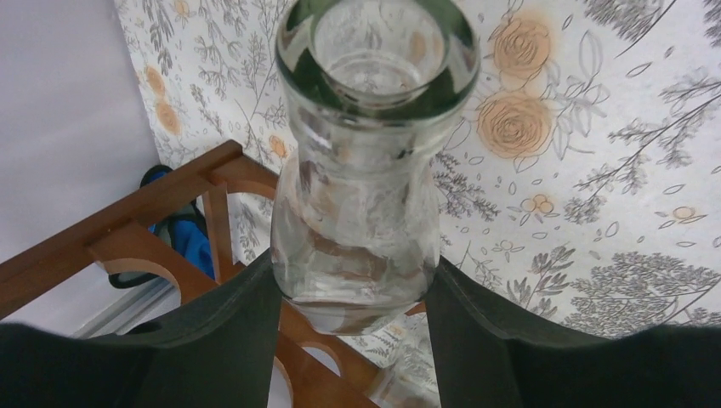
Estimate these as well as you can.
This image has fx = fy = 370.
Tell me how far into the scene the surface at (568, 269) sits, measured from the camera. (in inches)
roughly 9.2 inches
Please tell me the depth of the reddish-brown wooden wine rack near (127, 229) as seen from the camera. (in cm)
roughly 26.9 centimetres
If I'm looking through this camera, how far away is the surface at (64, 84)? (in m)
roughly 0.334 metres
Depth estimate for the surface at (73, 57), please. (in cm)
roughly 33.1 centimetres
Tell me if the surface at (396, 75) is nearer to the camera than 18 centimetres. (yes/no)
yes
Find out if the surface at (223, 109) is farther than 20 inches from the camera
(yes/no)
no
